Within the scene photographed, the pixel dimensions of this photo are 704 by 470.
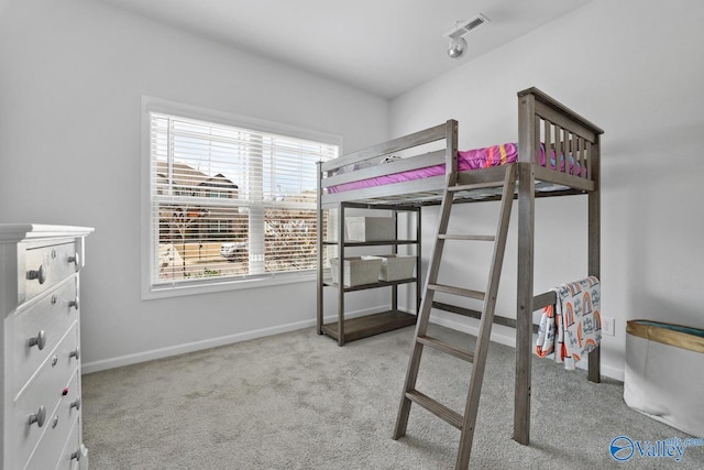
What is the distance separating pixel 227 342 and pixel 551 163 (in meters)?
2.70

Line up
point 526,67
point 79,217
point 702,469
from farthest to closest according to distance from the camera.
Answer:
point 526,67 > point 79,217 > point 702,469

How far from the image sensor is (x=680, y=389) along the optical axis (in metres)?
1.62

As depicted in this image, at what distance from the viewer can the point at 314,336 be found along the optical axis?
9.91 feet

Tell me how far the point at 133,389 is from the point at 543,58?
145 inches

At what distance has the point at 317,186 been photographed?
3.20 m

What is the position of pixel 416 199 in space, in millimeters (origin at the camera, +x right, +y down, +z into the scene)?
(571, -312, 2934)

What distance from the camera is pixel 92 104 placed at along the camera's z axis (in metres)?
2.25

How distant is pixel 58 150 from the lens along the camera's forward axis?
215 cm

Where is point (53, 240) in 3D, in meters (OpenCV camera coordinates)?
(-0.78, 0.01, 0.86)

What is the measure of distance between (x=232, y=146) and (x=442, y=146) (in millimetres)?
2040

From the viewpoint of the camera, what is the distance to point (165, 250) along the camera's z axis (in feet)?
8.50

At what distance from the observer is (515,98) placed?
2713mm

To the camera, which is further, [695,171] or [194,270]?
[194,270]

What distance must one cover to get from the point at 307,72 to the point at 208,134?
3.84ft

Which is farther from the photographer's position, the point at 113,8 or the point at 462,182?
the point at 113,8

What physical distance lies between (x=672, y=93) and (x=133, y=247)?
366 centimetres

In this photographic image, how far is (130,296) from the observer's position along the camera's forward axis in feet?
7.92

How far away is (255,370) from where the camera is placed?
2.31 meters

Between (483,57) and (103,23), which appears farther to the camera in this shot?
(483,57)

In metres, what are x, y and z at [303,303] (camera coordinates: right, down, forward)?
(-0.48, 0.67, 3.25)

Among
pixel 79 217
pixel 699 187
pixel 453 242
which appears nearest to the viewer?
pixel 699 187

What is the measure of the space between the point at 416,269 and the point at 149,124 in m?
2.67
